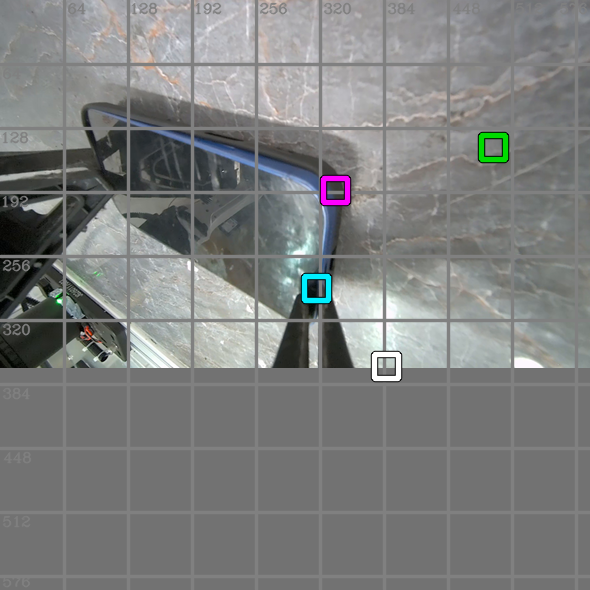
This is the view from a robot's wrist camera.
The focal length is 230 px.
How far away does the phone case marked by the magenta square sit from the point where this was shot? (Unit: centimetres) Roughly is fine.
8

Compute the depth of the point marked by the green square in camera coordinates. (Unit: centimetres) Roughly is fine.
6

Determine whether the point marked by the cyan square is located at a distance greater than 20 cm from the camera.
no

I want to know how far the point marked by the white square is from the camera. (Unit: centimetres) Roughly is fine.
11

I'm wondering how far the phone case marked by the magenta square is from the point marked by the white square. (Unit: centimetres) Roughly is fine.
9

